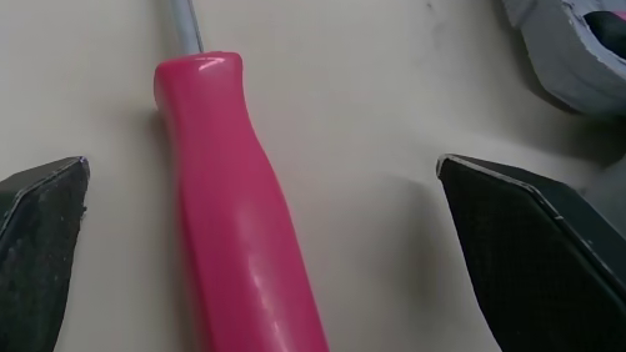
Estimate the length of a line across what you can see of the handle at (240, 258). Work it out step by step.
True span ≈ 2.0 cm
Opposite edges: (186, 270), (299, 247)
Span in pixels = sqrt((299 - 186)^2 + (270 - 247)^2) = 115 px
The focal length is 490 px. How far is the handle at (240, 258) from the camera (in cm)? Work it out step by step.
Distance = focal length * true span / span in pixels = 490 * 2.0 / 115 = 8.5 cm
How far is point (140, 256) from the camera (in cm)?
9.4
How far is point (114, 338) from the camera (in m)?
0.087
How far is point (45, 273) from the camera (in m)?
0.075
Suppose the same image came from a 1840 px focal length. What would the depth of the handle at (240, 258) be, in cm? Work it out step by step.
Distance = focal length * true span / span in pixels = 1840 * 2.0 / 115 = 32.0 cm
